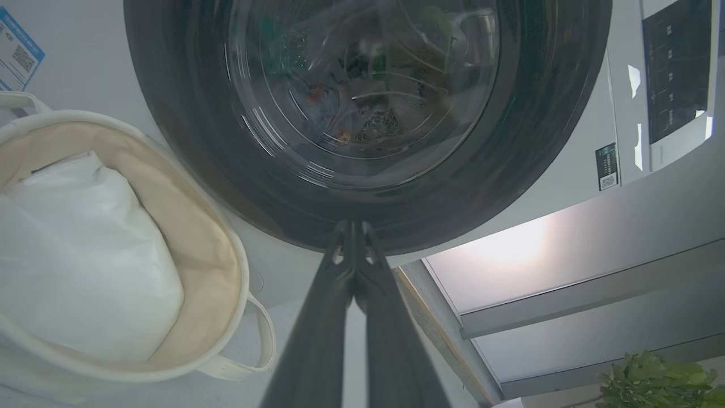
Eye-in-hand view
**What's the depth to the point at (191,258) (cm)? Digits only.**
44.1

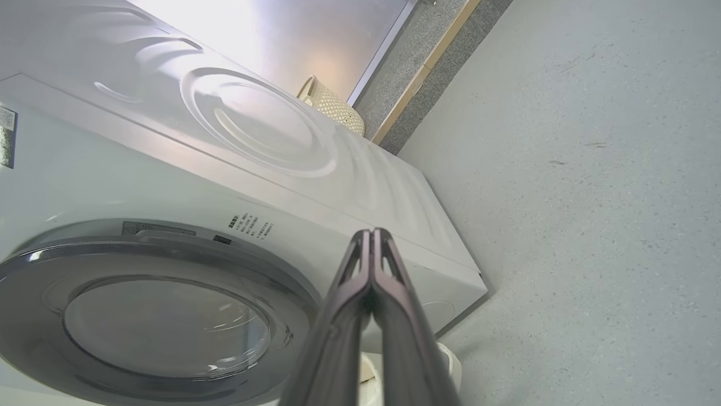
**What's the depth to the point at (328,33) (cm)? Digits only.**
115.6

